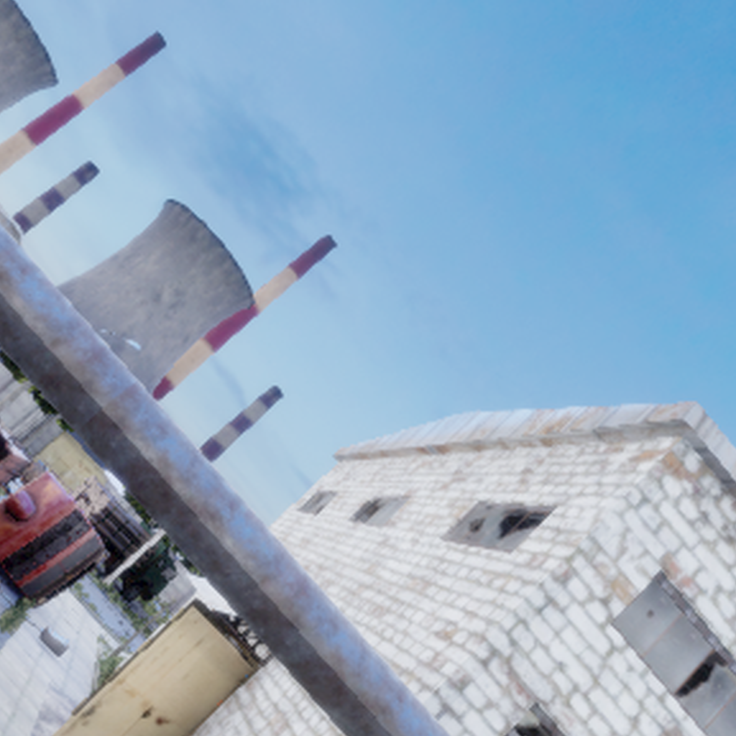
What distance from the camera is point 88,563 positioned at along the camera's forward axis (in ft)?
83.3

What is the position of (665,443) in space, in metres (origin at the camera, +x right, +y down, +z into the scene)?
(4.18, 1.14, 12.24)

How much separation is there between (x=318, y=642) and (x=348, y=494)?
18.3 m

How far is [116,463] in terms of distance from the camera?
18.2 ft

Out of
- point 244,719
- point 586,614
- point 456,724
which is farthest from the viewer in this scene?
point 244,719

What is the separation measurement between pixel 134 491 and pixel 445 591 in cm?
834

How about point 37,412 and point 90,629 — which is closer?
point 90,629

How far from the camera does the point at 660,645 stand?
1677 cm

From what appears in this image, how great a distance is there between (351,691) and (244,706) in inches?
399

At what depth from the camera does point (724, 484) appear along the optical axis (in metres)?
12.1

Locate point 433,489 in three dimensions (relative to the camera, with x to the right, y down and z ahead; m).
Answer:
(1.36, 2.78, 18.33)

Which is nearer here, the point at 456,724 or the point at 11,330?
the point at 11,330

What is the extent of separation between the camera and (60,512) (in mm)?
24123

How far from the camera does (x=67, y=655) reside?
23.9m

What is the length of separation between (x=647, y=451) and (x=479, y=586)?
3.15 m

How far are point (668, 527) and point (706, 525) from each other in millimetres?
600

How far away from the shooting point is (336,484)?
2651cm

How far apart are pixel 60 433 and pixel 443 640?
6293 cm

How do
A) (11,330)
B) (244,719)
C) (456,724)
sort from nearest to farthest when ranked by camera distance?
(11,330) < (456,724) < (244,719)

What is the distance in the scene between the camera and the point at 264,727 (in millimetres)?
13254

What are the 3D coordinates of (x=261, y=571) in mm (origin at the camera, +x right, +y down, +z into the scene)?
(-770, 1458, 5661)

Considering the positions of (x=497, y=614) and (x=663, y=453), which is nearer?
(x=497, y=614)

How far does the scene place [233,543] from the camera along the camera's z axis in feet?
18.5
